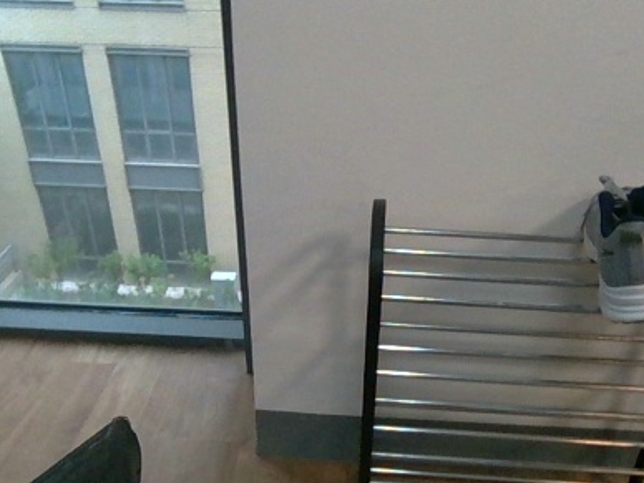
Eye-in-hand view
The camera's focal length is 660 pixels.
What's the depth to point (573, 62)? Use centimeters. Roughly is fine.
77 cm
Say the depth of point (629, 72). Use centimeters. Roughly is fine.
77 cm
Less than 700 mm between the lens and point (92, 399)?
no
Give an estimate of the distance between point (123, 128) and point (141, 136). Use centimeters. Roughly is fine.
4 cm
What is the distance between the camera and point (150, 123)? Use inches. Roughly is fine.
54 in
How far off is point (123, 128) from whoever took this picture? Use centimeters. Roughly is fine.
137 cm
